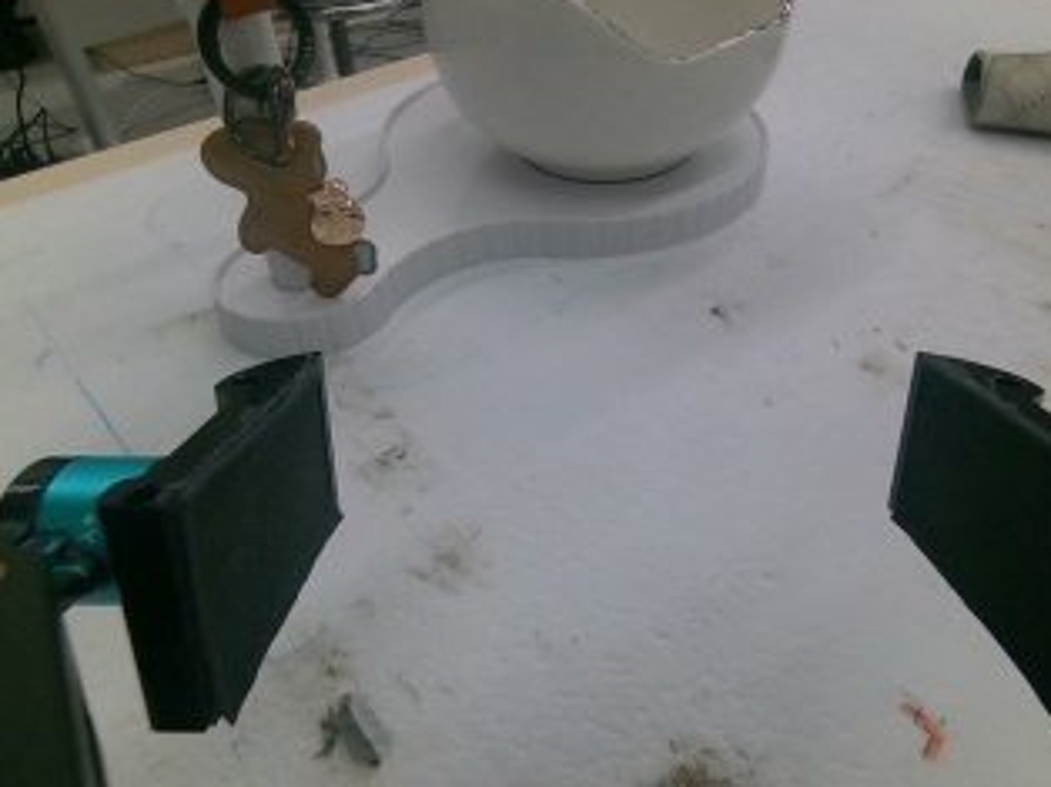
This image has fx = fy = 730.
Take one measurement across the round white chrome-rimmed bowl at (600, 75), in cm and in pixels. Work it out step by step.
True size ≈ 11.5 cm
Edge pixels: (443, 82), (764, 82)
Apparent size = 764 - 443 = 321 px
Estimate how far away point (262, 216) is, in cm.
21.1
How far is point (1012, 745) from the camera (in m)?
0.143
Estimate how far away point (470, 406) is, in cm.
21.4
